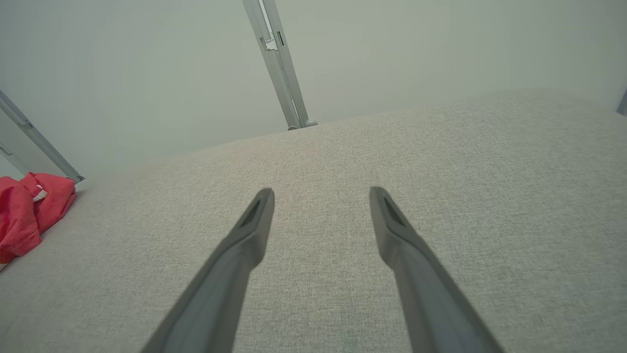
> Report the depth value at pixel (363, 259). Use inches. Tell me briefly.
Pixel (363, 259) has a depth from the camera of 7.9 inches.
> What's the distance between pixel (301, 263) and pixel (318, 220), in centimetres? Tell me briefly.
Pixel (301, 263) and pixel (318, 220) sit about 4.7 centimetres from each other.
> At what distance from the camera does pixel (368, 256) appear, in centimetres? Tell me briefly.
The distance from the camera to pixel (368, 256) is 20.1 centimetres.
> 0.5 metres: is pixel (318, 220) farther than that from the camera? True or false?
false
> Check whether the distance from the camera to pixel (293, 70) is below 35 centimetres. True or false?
false
